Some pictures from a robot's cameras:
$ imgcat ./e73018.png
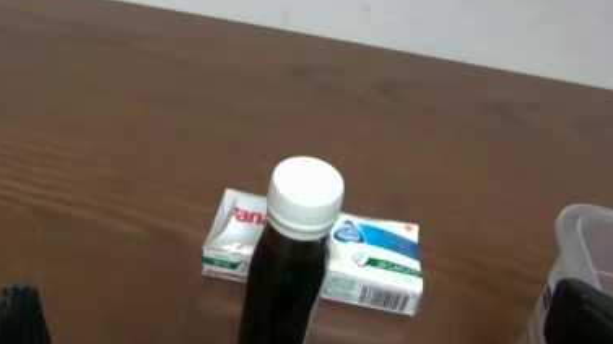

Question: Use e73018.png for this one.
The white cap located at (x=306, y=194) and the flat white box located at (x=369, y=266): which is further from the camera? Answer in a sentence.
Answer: Comparing the white cap located at (x=306, y=194) with the flat white box located at (x=369, y=266), the object at greater depth is the flat white box.

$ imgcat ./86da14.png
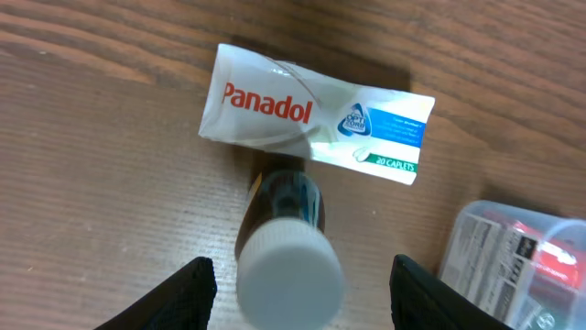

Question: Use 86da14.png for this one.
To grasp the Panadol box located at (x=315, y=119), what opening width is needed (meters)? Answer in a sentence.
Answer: The physical width of the Panadol box located at (x=315, y=119) comes out to 0.043 m.

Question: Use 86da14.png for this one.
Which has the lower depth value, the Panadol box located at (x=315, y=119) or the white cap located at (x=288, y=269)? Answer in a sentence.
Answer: Of the white cap located at (x=288, y=269) and the Panadol box located at (x=315, y=119), the one nearer the lens is the white cap.

